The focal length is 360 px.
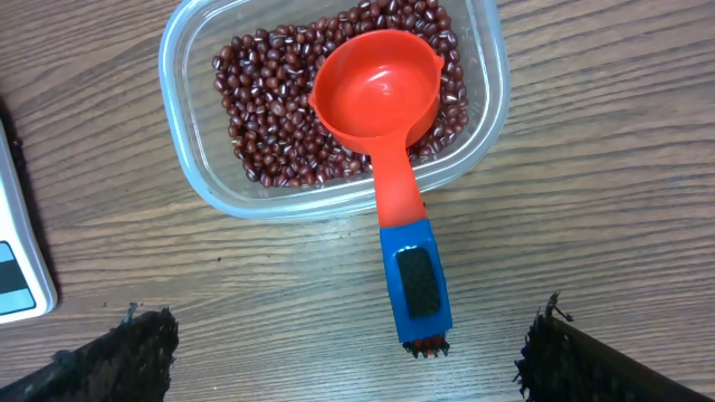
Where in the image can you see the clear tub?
(184,158)

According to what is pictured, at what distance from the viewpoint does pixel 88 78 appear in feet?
0.877

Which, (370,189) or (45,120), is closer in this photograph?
(370,189)

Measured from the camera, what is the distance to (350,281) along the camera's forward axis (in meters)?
0.247

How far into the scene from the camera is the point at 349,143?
176 mm

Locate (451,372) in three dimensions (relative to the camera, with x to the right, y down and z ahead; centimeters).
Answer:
(6.5, 11.6, 24.1)

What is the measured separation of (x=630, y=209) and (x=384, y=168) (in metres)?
0.162

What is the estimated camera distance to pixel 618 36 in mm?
207

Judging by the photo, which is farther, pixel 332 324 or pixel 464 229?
pixel 332 324

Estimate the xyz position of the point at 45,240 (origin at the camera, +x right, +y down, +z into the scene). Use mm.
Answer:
(-246, 33, 286)

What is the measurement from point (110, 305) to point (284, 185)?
0.621ft

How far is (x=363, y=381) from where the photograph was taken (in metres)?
0.252

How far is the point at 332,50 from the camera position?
207 mm

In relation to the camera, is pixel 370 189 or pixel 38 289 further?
pixel 38 289

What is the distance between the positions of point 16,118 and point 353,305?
298mm

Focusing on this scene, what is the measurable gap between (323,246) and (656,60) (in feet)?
0.744

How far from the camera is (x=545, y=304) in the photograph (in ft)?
0.745

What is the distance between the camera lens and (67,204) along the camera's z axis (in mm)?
280

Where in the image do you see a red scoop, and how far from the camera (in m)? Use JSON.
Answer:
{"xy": [380, 89], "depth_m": 0.201}
